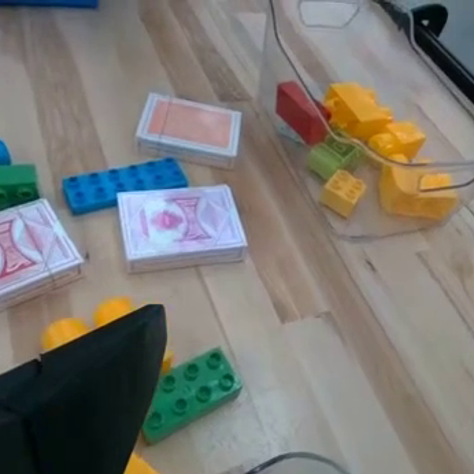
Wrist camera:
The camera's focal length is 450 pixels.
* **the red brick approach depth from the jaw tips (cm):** 34.3
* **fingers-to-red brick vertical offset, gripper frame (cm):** up: 2.8
